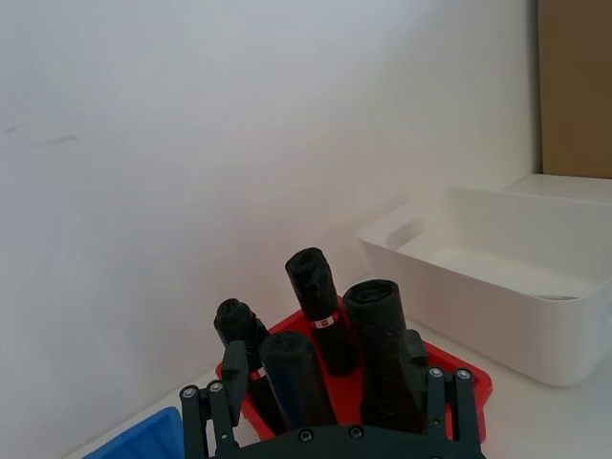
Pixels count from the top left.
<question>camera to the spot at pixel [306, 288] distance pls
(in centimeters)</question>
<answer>The camera sees the spot at pixel [306, 288] at a depth of 39 centimeters.</answer>
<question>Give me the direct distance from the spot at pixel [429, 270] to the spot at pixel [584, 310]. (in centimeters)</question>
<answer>The Euclidean distance from the spot at pixel [429, 270] to the spot at pixel [584, 310] measures 15 centimeters.</answer>
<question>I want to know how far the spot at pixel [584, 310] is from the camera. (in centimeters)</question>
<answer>Seen from the camera, the spot at pixel [584, 310] lies at a depth of 31 centimeters.</answer>
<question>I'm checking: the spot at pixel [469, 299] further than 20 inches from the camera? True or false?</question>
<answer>False.</answer>
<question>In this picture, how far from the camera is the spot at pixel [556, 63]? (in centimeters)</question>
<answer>From the viewpoint of this photo, the spot at pixel [556, 63] is 74 centimeters away.</answer>
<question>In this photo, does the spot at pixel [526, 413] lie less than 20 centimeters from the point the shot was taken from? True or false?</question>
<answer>False.</answer>
